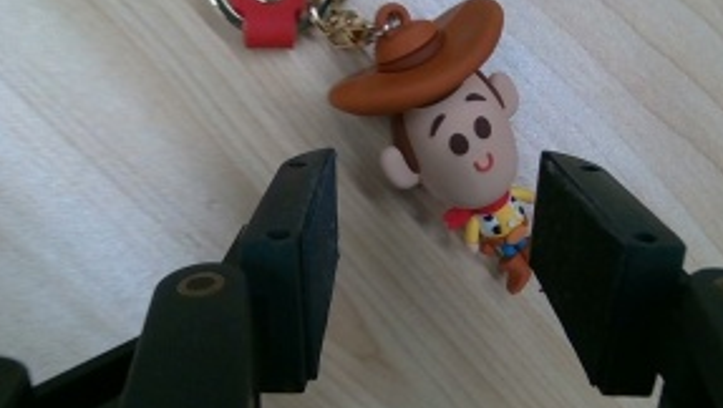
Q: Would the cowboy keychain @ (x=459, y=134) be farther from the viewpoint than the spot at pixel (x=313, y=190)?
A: yes
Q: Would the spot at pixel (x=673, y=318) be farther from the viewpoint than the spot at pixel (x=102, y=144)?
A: no
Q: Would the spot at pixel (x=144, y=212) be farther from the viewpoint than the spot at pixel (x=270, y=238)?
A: yes
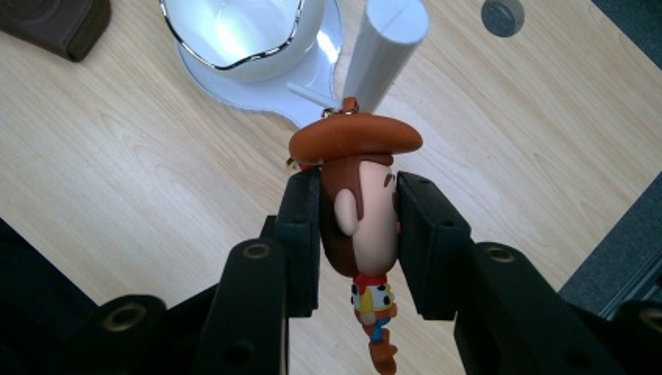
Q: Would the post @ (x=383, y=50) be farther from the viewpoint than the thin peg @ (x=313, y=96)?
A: no
